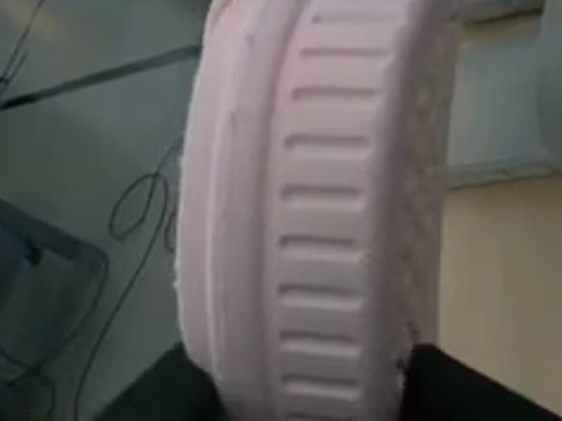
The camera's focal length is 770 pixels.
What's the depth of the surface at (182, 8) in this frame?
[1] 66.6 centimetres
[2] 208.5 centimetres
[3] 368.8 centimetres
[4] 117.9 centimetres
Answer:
3
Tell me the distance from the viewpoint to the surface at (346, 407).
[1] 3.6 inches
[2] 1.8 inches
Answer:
1
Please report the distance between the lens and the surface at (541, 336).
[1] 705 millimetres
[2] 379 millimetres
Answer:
2
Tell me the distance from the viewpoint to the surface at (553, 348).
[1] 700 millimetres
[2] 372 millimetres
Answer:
2
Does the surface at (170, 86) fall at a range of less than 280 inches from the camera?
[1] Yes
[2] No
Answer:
1
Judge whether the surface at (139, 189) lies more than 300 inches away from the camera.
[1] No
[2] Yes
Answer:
1
